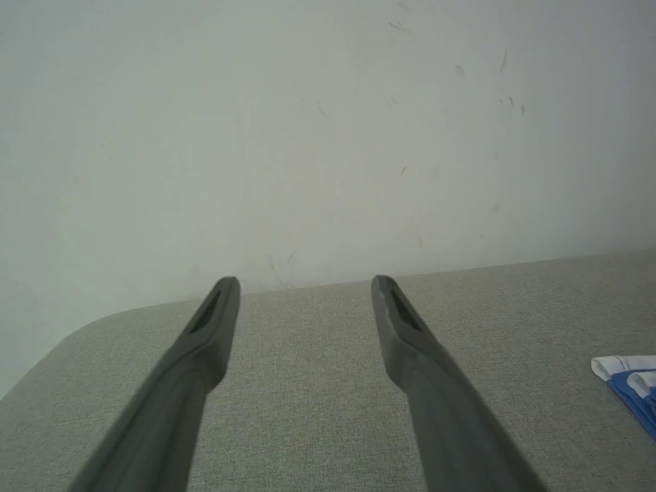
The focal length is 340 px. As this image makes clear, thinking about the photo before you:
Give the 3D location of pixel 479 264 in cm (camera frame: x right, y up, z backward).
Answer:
(25.5, -3.0, -57.9)

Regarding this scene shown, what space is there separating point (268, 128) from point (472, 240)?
14.51 inches

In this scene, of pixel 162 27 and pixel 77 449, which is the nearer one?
pixel 77 449

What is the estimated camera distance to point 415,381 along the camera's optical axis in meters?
0.073

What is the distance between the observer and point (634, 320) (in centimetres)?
30.3

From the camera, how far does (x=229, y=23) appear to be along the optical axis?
0.407 m

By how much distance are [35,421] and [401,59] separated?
22.40 inches

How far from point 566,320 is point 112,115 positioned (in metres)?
0.587

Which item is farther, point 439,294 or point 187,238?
point 187,238

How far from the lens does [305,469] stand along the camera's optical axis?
22.7 centimetres

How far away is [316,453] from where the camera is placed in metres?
0.236

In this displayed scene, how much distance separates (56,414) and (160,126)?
357 millimetres

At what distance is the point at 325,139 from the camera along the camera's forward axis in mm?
473

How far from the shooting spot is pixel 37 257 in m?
0.526

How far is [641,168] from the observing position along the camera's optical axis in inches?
20.58

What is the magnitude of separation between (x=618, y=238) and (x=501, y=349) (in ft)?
1.483

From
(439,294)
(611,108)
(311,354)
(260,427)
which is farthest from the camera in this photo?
(611,108)

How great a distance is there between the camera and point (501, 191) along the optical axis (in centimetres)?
52.5

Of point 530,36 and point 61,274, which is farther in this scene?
point 61,274

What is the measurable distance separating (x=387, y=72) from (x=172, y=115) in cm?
29.6

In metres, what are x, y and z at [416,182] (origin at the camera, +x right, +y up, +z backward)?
(0.132, 0.097, -0.510)

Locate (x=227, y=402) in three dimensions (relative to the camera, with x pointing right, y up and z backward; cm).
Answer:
(-8.6, -13.4, -28.8)

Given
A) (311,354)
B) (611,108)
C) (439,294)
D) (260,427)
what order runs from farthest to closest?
(611,108), (439,294), (311,354), (260,427)
